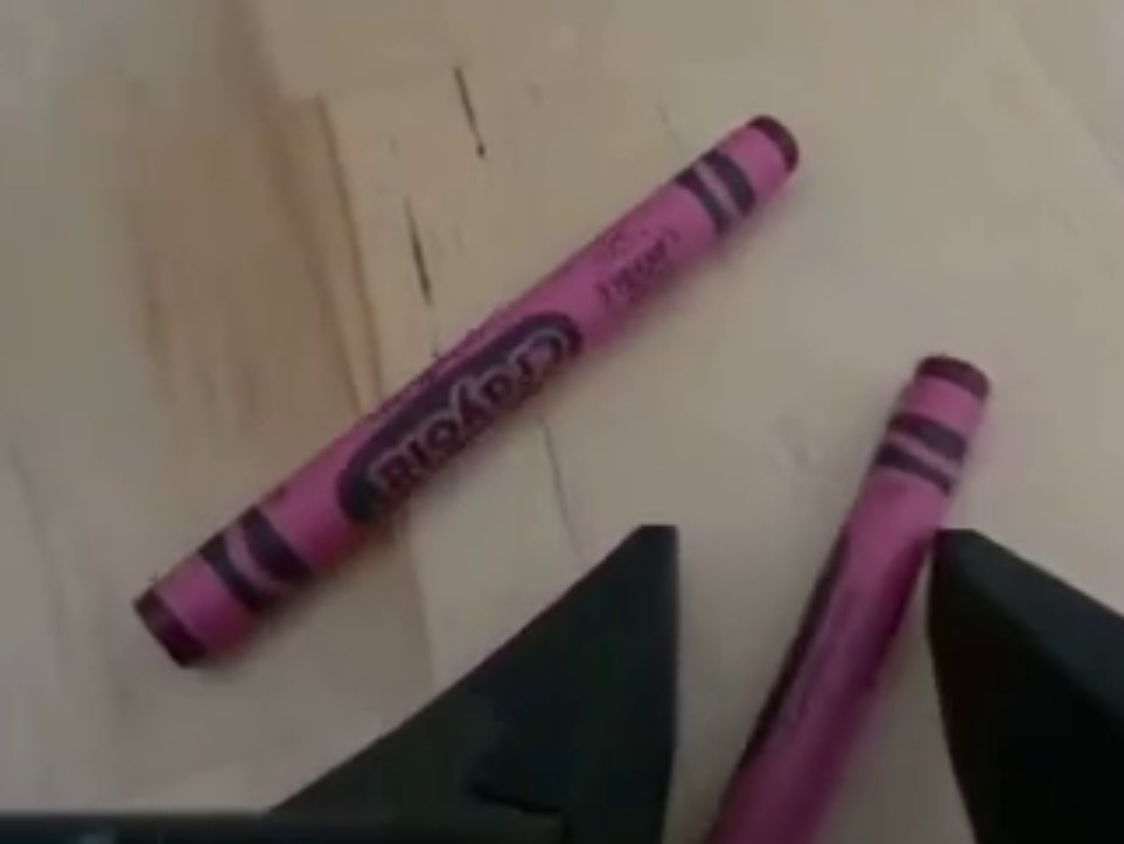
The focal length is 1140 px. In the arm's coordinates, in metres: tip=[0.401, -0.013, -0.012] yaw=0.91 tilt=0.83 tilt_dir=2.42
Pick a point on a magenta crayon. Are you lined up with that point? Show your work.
Magenta crayon: at (849, 607)
Where the gripper would land if it went straight down: (822, 570)
Gap right in the image ≈ 0.001 m
Gap up in the image ≈ -0.006 m
Image right, in the arm's axes = (cos(yaw), sin(yaw)) = (cos(0.91), sin(0.91)) = (0.614, 0.790)
Image up, in the arm's axes = (-sin(yaw), cos(yaw)) = (-0.790, 0.614)
Move = gap right * image right + gap up * image up = 0.001 * (0.614, 0.790) + (-0.006) * (-0.790, 0.614) = (0.005, -0.003) m
Target = tip + move = (0.401, -0.013) + (0.005, -0.003) = (0.406, -0.016) m
Length of the move = sqrt(0.005^2 + (-0.003)^2) = 0.006 m
Lined up (within 0.02 m)? 0.006 < 0.02, so yes
